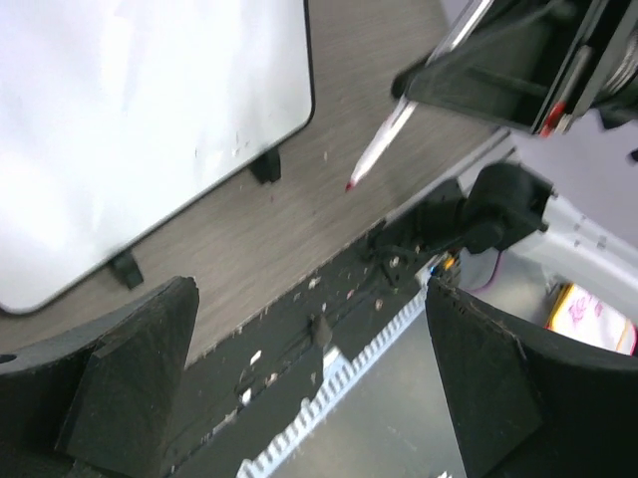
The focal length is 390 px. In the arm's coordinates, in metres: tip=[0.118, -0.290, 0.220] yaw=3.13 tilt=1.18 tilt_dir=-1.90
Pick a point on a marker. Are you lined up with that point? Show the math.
Marker: pixel (389, 124)
Where the gripper would land if lowered vertically: (157, 303)
Gap right in the picture ≈ 0.068 m
Gap up in the picture ≈ 0.097 m
Picture right, in the arm's axes = (cos(yaw), sin(yaw)) = (cos(3.13), sin(3.13)) = (-1.000, 0.012)
Picture up, in the arm's axes = (-sin(yaw), cos(yaw)) = (-0.012, -1.000)
Move = gap right * picture right + gap up * picture up = 0.068 * (-1.000, 0.012) + 0.097 * (-0.012, -1.000) = (-0.069, -0.096) m
Goal = tip + move = (0.118, -0.290) + (-0.069, -0.096) = (0.049, -0.386) m
Distance to move = sqrt((-0.069)^2 + (-0.096)^2) = 0.118 m
Lined up (within 0.02 m)? 0.118 >= 0.02, so no
